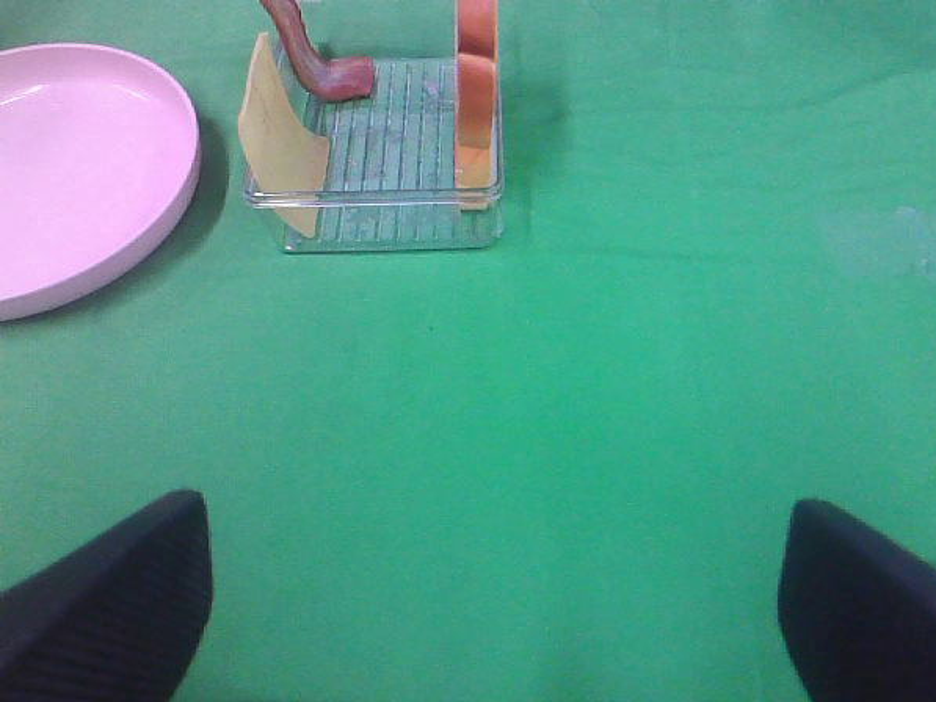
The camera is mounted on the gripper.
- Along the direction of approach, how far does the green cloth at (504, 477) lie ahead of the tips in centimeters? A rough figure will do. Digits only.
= 21
